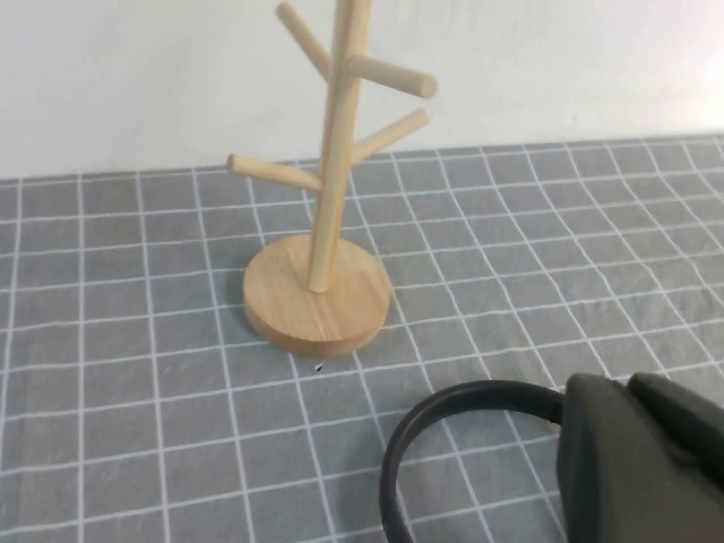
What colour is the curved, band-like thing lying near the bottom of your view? Black
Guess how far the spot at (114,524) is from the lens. Roughly 16.2 in.
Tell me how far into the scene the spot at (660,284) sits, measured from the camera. Roughly 24.4 in.
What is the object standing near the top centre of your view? It is a wooden stand with pegs sticking out and a round base.
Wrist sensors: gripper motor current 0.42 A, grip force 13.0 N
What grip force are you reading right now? 13.0 N
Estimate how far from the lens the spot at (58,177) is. Roughly 24.2 in.
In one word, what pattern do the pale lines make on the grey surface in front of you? Grid
